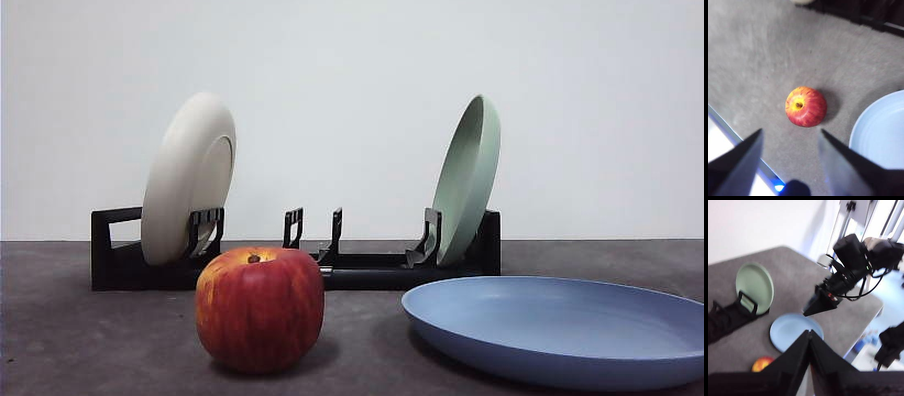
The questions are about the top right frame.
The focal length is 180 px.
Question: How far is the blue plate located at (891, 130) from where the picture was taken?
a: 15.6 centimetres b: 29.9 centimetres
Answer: b: 29.9 centimetres

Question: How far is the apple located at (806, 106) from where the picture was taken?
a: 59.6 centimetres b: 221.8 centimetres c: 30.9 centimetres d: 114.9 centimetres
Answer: c: 30.9 centimetres

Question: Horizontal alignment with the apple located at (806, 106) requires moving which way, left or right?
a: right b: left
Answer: a: right

